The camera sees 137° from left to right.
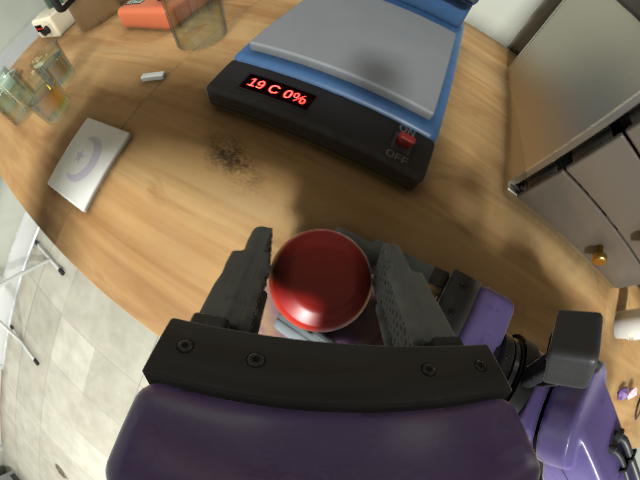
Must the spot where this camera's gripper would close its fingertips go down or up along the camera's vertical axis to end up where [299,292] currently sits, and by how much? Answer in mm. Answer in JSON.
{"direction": "down", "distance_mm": 19}

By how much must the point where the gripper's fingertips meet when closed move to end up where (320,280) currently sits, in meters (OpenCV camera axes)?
(-0.003, 0.013, -0.007)

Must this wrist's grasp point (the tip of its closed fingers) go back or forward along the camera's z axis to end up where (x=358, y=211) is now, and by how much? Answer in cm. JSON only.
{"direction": "forward", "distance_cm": 7.1}

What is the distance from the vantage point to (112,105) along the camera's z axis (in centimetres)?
22.9

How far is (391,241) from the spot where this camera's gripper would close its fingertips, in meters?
0.089

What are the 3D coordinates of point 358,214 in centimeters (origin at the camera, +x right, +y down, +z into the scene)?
(3.2, -2.2, 22.4)

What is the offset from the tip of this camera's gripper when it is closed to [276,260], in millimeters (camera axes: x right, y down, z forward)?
(-28, 2, -2)

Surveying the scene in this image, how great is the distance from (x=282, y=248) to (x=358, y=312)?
58 mm

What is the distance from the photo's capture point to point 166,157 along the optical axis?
0.720 ft

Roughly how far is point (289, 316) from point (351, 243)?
55mm

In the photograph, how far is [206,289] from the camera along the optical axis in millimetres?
198

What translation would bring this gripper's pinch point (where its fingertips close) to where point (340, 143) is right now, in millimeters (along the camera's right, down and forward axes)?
(14, -89, 58)

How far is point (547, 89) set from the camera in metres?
0.191

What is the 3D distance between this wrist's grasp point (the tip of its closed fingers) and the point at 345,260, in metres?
0.012

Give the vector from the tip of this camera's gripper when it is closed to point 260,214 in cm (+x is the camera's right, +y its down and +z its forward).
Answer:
(-5.2, -3.0, 6.2)

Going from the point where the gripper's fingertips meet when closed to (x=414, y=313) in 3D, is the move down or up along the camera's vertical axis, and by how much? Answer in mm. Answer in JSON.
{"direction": "down", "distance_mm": 19}

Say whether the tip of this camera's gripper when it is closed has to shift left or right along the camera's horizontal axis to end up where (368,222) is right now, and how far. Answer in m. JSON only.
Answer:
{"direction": "right", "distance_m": 0.038}

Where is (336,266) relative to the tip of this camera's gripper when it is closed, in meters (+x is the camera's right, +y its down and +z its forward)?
(0.006, 0.005, -0.004)

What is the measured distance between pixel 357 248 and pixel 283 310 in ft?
0.183

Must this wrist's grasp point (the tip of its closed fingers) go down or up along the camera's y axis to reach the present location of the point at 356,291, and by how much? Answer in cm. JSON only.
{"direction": "down", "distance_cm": 1.9}
